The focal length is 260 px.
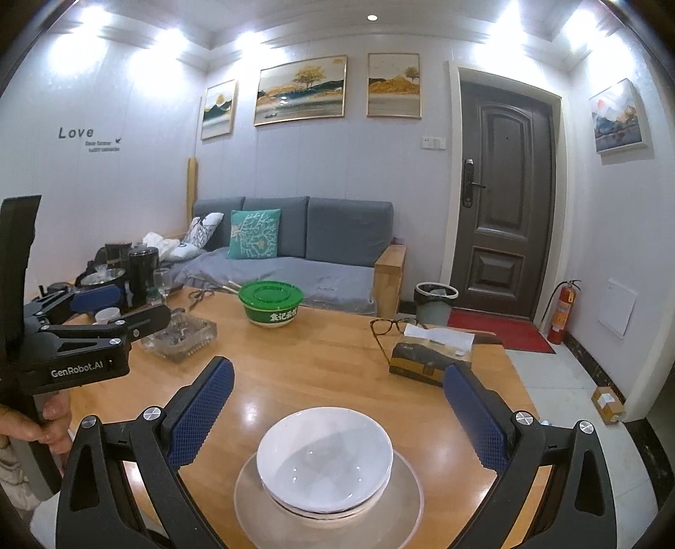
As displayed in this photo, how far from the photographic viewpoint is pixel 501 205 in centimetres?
167.3

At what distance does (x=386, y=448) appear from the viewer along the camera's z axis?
0.194 m

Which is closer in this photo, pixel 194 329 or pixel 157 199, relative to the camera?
pixel 194 329

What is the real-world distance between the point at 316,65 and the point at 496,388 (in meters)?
2.312

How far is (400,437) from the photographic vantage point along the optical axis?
0.336 meters

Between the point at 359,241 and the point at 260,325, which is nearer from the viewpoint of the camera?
the point at 260,325

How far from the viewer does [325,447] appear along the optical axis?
0.773 feet

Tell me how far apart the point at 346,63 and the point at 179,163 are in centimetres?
172.0

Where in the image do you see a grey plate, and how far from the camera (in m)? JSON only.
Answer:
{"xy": [405, 492], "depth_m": 0.215}

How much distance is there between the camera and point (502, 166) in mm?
1575

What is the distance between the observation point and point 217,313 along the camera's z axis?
2.335ft

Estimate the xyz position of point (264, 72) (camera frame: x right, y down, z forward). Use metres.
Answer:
(-0.636, -1.878, 1.628)

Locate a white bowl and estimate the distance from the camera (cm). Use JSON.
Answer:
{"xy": [324, 458], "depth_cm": 22.5}

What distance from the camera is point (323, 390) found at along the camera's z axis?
440mm

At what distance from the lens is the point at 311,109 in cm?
165.8

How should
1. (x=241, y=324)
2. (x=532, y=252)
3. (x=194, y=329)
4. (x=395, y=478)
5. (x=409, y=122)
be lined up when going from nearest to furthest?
(x=395, y=478) < (x=194, y=329) < (x=241, y=324) < (x=409, y=122) < (x=532, y=252)

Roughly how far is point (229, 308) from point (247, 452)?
529 millimetres

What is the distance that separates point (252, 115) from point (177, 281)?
152.0cm

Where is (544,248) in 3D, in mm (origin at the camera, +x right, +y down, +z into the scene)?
(1738, -326, 1640)
